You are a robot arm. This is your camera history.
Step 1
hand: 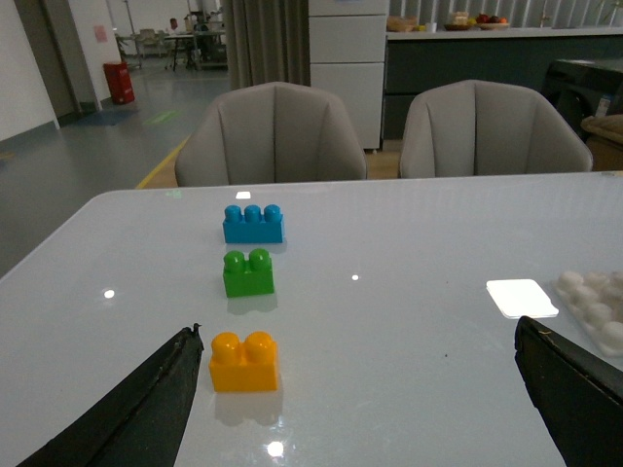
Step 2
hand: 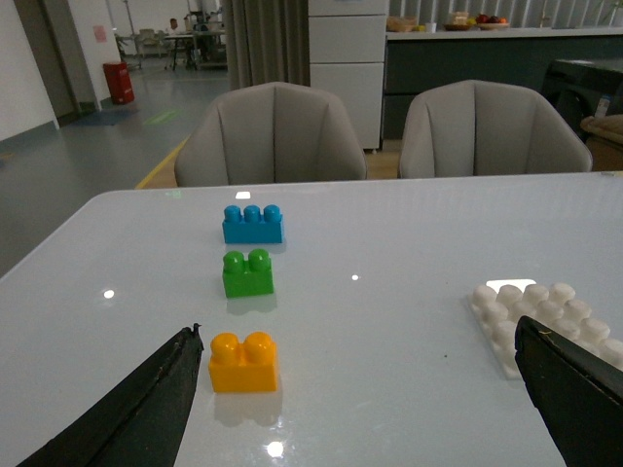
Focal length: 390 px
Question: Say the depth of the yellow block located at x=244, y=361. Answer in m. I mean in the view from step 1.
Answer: 0.369 m.

